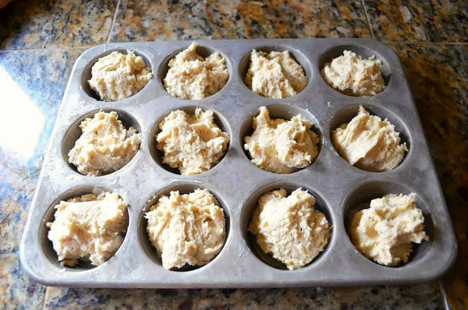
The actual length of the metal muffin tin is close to 34.8 cm.
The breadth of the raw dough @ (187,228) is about 6.5 cm.
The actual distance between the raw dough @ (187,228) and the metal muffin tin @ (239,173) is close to 6.8 cm.
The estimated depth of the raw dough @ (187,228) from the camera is 38.9 cm.
